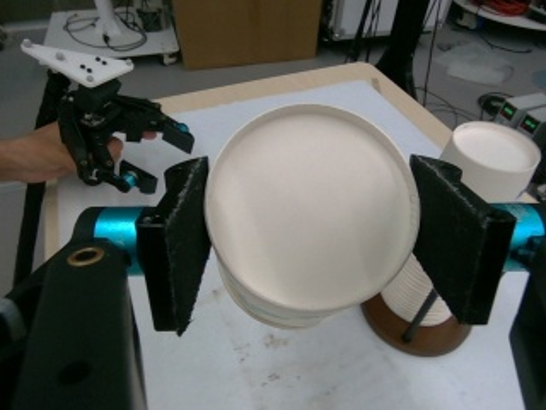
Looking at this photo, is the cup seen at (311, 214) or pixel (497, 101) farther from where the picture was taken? pixel (497, 101)
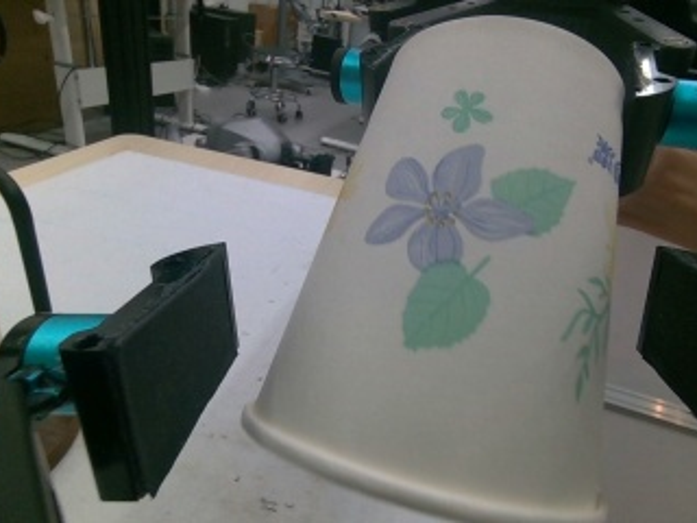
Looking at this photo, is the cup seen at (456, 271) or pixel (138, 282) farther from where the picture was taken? pixel (138, 282)
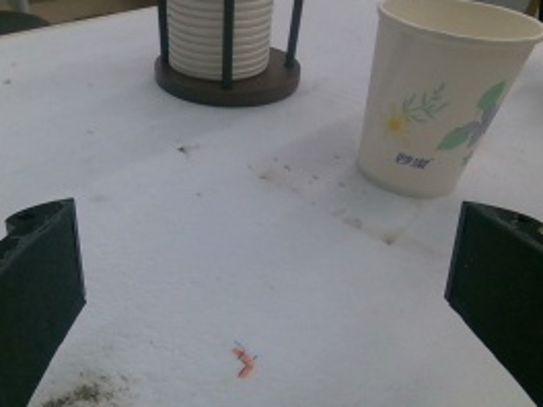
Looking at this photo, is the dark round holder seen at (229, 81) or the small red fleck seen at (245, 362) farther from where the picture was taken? dark round holder
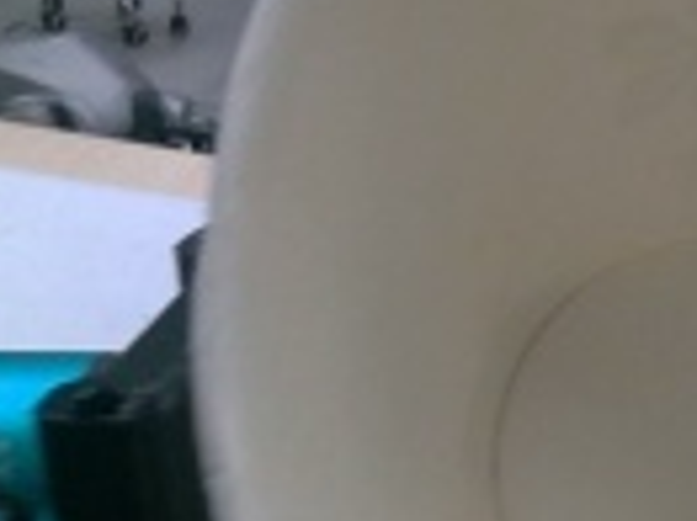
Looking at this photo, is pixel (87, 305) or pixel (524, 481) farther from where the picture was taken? pixel (87, 305)
